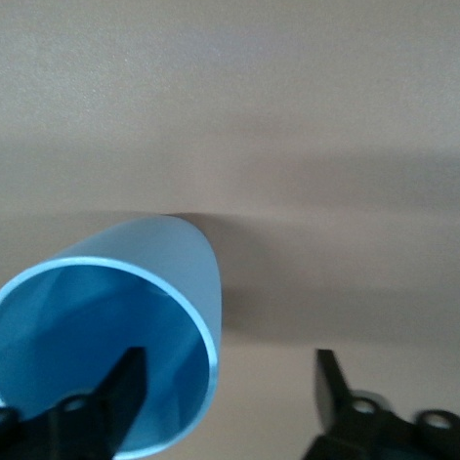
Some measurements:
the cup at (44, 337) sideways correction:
left 0.075 m
